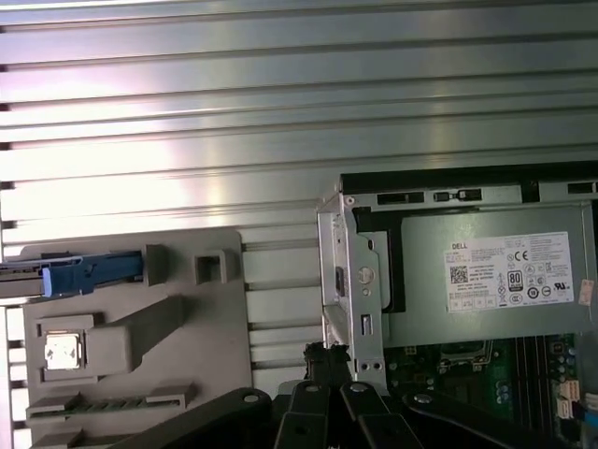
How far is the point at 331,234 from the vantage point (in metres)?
0.36

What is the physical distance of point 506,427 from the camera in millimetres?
93

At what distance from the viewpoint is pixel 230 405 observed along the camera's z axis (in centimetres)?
10.3

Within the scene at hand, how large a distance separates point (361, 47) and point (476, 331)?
0.30 metres

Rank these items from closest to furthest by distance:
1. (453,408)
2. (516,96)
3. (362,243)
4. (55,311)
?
(453,408)
(362,243)
(55,311)
(516,96)

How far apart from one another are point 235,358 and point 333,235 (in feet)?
0.51

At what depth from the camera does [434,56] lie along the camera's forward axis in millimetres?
382

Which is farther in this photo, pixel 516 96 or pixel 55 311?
pixel 516 96

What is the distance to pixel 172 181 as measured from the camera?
1.221 ft

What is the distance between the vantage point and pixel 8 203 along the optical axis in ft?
1.20

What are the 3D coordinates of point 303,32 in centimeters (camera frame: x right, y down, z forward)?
(0.5, -20.3, 38.0)

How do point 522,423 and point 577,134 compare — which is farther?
point 577,134

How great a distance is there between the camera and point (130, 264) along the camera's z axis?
30.6 cm

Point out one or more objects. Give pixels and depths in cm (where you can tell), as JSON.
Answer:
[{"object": "grey fixture", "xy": [131, 309]}, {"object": "power supply", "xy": [495, 272], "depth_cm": 21.8}, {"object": "ribbed desk", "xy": [281, 112], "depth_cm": 37.7}]

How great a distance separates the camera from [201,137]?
0.37 m

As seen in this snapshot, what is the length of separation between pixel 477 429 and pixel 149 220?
34.5cm

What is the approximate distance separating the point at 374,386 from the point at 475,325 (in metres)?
0.13

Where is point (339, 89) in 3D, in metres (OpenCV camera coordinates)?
(0.042, -0.144, 0.379)
